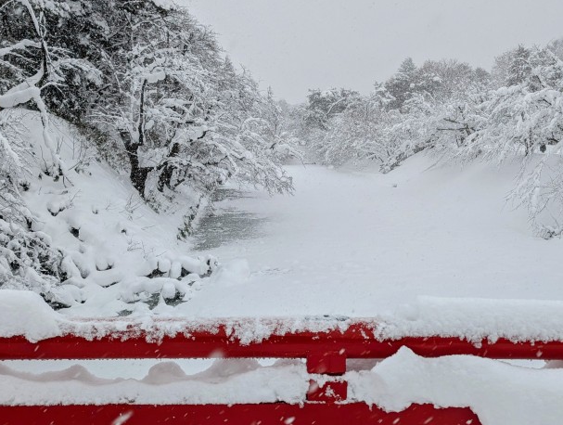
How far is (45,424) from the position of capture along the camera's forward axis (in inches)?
78.1

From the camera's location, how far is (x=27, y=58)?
11.3 meters

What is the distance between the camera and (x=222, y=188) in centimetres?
2152

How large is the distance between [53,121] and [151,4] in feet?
15.2

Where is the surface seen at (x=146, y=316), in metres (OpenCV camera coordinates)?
(-0.52, 0.40, 1.96)

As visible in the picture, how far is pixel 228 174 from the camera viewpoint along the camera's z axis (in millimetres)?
15822

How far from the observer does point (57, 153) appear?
30.4ft

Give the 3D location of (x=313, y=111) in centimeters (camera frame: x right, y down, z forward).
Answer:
(382, -1205, 5334)

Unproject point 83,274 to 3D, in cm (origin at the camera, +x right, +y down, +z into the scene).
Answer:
(-343, 102, 876)

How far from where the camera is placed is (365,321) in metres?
1.87

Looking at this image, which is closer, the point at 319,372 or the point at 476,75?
the point at 319,372

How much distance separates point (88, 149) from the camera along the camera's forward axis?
13307 mm

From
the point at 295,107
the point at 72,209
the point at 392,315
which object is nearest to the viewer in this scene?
the point at 392,315

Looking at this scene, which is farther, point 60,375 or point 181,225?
point 181,225

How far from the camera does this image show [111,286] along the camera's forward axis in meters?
8.63

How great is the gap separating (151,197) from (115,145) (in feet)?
6.99

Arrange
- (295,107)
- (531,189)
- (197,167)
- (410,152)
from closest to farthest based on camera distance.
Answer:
(531,189) → (197,167) → (410,152) → (295,107)

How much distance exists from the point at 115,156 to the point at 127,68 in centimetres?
273

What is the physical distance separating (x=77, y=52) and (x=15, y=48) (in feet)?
9.59

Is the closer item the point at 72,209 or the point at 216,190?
the point at 72,209

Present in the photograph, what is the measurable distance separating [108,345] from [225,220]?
15523 millimetres

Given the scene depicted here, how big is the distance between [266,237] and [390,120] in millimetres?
27844

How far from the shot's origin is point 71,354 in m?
1.96
